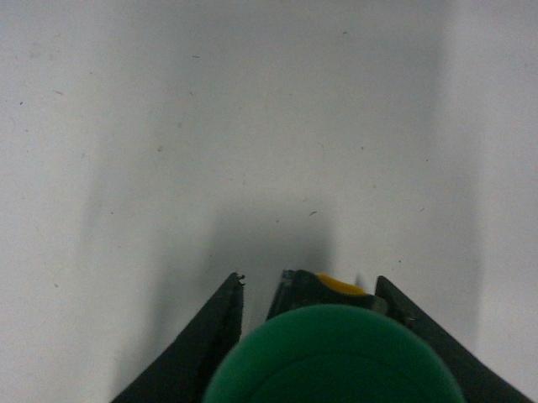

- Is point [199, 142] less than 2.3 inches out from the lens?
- No.
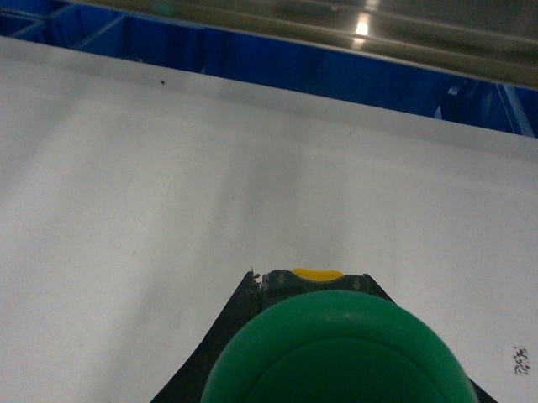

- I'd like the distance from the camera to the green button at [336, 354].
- 2.4 inches.
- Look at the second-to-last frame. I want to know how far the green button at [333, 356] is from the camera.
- 2.4 inches.
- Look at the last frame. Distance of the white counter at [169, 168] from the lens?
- 11.9 inches.
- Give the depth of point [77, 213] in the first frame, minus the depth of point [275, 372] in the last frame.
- 2.5 inches.
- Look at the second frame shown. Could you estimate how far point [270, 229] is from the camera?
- 10.8 inches.
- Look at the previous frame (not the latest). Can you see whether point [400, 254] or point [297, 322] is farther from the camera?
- Point [400, 254].
